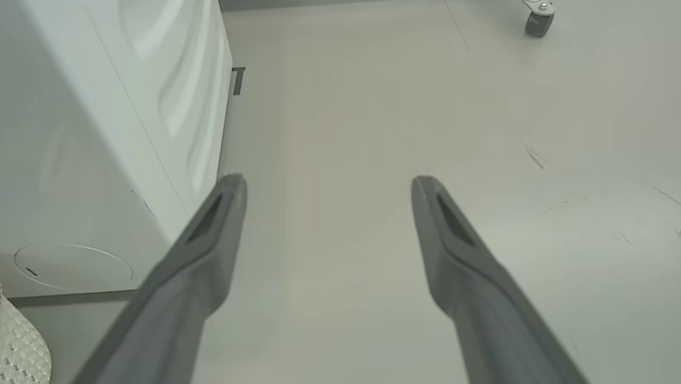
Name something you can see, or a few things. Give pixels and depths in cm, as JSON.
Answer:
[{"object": "caster", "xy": [540, 25], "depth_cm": 85.5}, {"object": "machine", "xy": [21, 54], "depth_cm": 23.6}]

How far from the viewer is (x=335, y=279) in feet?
1.679

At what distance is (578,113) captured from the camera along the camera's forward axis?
2.336 ft

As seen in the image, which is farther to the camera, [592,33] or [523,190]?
[592,33]

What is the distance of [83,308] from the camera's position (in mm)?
482

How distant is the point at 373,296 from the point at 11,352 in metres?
0.359

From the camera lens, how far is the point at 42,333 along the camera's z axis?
0.462 m

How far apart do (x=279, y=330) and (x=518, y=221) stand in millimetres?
334

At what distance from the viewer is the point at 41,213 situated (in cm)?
34.4

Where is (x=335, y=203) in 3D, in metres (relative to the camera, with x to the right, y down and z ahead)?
(-0.009, 0.016, 0.589)

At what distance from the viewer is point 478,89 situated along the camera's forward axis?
2.492 ft

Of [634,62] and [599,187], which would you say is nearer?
[599,187]

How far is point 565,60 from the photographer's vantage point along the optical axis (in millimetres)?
814

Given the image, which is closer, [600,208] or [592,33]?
[600,208]

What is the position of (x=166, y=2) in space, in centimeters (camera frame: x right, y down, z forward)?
(-19.0, -20.6, 44.2)

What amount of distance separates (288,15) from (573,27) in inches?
24.03

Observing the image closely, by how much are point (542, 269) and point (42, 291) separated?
573 mm

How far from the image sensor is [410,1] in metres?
0.996
